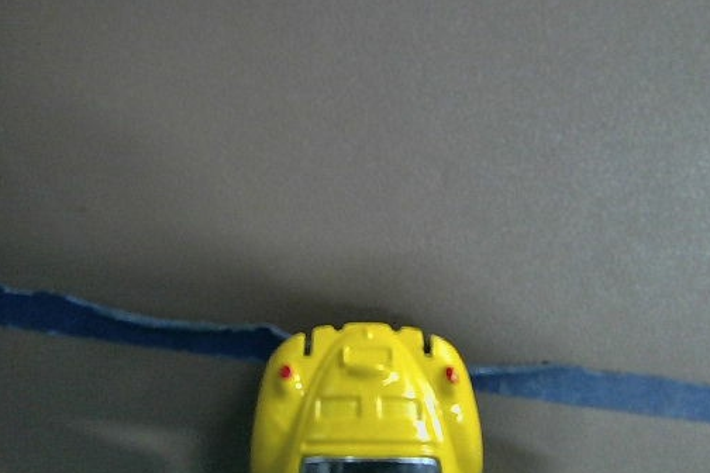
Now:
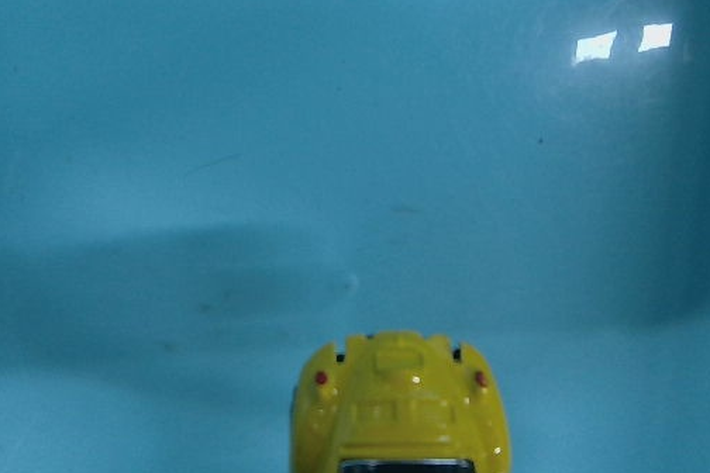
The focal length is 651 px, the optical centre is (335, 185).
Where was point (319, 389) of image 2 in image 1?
moved
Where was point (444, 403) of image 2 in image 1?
moved
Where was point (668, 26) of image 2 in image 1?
out of view
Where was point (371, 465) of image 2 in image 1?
moved
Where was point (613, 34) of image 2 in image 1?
out of view
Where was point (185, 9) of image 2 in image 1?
out of view
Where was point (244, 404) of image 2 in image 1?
out of view
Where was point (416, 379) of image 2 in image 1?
moved
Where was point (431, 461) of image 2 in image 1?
moved
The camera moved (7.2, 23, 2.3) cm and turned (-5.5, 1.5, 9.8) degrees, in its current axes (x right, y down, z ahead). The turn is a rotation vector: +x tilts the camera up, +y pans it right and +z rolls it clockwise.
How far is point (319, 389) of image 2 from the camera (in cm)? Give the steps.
Match in image 1: it moved, so can't triangulate
Depth by eye ≈ 13.0 cm
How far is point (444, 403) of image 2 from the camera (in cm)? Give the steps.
Match in image 1: it moved, so can't triangulate
Depth by eye ≈ 12.2 cm
